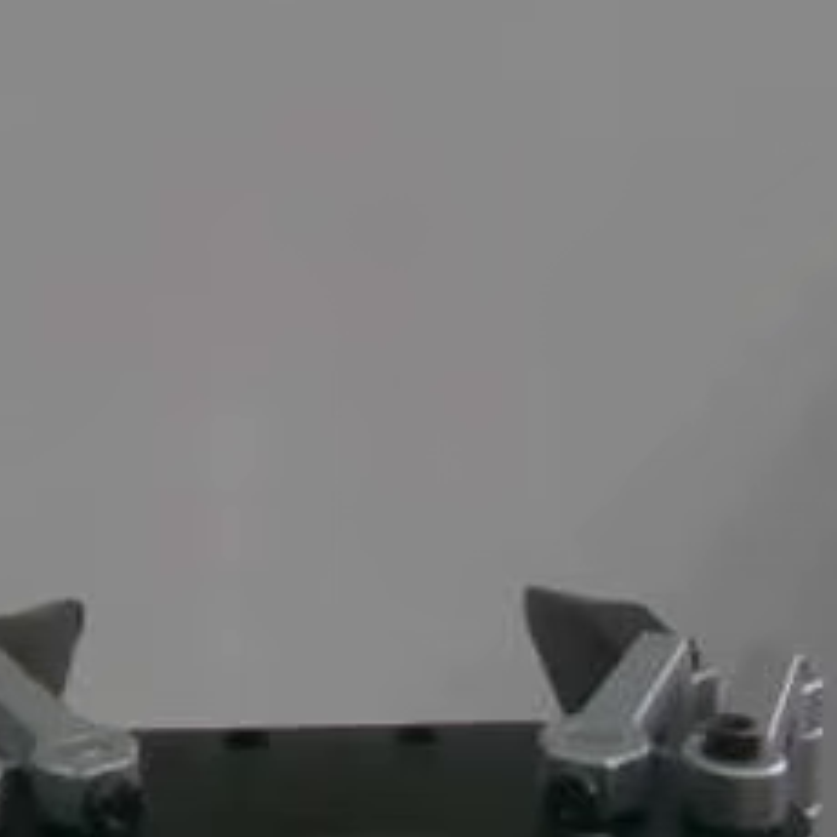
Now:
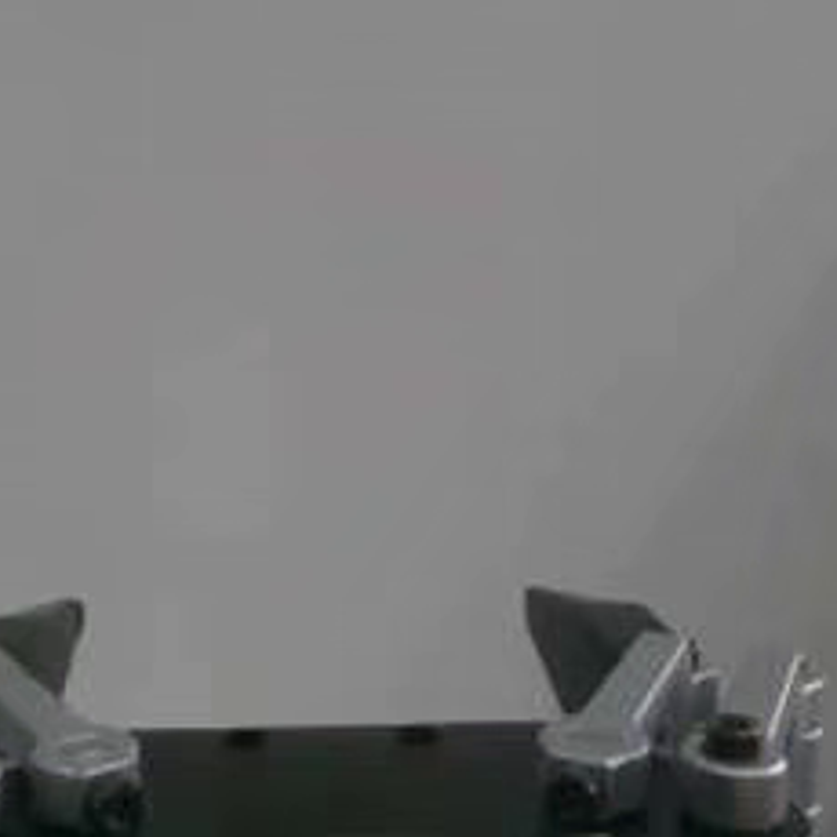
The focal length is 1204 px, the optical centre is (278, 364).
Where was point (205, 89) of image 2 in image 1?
[228, 209]
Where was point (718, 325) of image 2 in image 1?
[731, 420]
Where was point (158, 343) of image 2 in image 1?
[187, 453]
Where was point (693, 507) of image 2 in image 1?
[711, 599]
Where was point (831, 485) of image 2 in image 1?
out of view
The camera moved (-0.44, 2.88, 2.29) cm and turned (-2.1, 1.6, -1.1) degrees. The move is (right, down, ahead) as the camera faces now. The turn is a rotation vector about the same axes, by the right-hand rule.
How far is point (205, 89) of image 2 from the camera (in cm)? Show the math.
Match in image 1: (228, 209)
Lens distortion: small
Corrected for the turn = (228, 209) rotated by (2.1, -1.6, 1.1) degrees = (197, 162)
Disparity in y = 162 - 89 = 73 px
Pixels from centre = 162 - 364 = -202 px
Depth = (focal length * move down - pixels from centre * move ahead) / disparity = (1204 * 2.88 - (-202) * 2.29) / 73 = (3467.52 - (-462.58)) / 73 = 3930.1 / 73 = 53.8 cm
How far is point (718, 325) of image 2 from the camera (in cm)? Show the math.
Match in image 1: (731, 420)
Lens distortion: small
Corrected for the turn = (731, 420) rotated by (2.1, -1.6, 1.1) degrees = (692, 384)
Disparity in y = 384 - 325 = 59 px
Pixels from centre = 384 - 364 = 20 px
Depth = (focal length * move down - pixels from centre * move ahead) / disparity = (1204 * 2.88 - 20 * 2.29) / 59 = (3467.52 - 45.8) / 59 = 3421.72 / 59 = 58.0 cm
